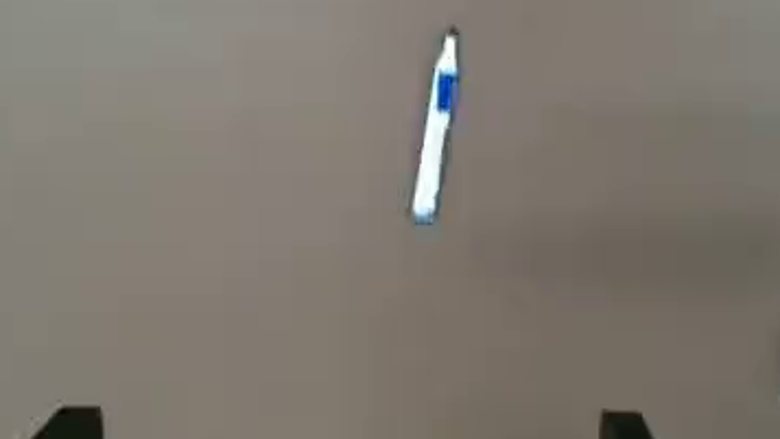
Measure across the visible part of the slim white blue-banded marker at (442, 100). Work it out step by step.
Actual span ≈ 13.6 cm
Edge pixels: (421, 224), (454, 30)
Apparent span = √((454 − 421)² + (224 − 30)²) = 197 px
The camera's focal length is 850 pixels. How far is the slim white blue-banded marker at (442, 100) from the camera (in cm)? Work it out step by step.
Depth = focal length × actual span / apparent span = 850 × 13.6 / 197 = 58.7 cm
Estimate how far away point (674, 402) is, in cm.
60.9
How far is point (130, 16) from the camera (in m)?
0.592
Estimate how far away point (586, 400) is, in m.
0.611
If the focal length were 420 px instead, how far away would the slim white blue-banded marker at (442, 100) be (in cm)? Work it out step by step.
Depth = focal length × actual span / apparent span = 420 × 13.6 / 197 = 29.0 cm
